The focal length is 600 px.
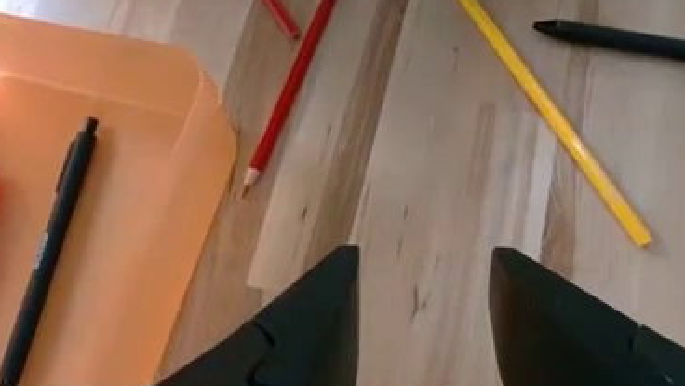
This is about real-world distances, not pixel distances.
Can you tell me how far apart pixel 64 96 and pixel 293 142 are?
138 mm

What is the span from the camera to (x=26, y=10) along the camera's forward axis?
370 millimetres

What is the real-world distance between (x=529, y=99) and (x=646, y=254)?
91 millimetres

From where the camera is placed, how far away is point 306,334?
0.072 metres

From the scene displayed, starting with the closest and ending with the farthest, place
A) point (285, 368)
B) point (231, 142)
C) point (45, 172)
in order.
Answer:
point (285, 368) < point (231, 142) < point (45, 172)

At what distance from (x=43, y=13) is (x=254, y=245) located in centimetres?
20.1

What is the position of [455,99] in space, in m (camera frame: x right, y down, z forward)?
(0.057, -0.047, 0.301)

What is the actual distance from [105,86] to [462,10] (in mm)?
196

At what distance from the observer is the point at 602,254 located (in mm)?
266

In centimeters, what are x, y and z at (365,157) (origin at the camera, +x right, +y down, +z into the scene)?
(1.2, -1.8, 30.2)

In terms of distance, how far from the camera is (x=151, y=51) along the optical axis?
10.69 inches

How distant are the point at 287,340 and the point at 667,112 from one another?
269 millimetres

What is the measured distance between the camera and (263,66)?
328 millimetres

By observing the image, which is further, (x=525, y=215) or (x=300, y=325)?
(x=525, y=215)

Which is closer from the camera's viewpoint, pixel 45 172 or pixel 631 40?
pixel 631 40

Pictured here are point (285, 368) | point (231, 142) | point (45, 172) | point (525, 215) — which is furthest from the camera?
point (45, 172)

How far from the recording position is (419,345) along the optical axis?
0.271 meters

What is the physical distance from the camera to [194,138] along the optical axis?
0.260 meters

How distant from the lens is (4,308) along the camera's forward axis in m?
0.315

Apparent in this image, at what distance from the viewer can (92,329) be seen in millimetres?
303

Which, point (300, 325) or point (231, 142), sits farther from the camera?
point (231, 142)

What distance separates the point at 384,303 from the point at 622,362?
0.219 m

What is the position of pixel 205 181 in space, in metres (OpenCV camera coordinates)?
(-0.063, -0.005, 0.287)
